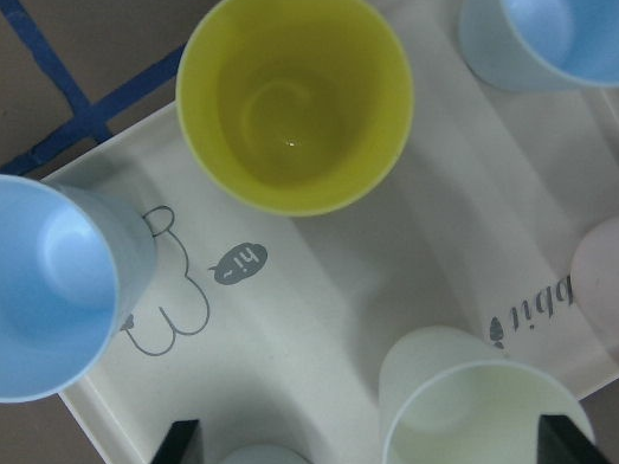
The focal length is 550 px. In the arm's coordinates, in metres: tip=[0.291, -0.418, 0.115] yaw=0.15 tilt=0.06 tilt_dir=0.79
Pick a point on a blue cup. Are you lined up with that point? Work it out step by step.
Blue cup: pixel (49, 266)
Spot straight below the gripper: (340, 331)
Gap right in the image ≈ -0.136 m
Gap up in the image ≈ 0.036 m
Image right, in the arm's axes = (cos(yaw), sin(yaw)) = (cos(0.15), sin(0.15)) = (0.989, 0.149)
Image up, in the arm's axes = (-sin(yaw), cos(yaw)) = (-0.149, 0.989)
Move = gap right · image right + gap up · image up = -0.136 · (0.989, 0.149) + 0.036 · (-0.149, 0.989) = (-0.140, 0.015) m
Goal = tip + move = (0.291, -0.418) + (-0.140, 0.015) = (0.151, -0.403) m
Length of the move = √((-0.140)² + 0.015²) = 0.141 m
Lined up (within 0.02 m)? 0.141 ≥ 0.02, so no
